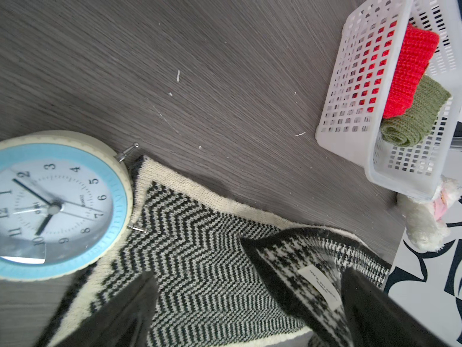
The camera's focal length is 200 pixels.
> the clock at <47, 208> less than 5 centimetres from the end effector fingertips
Nope
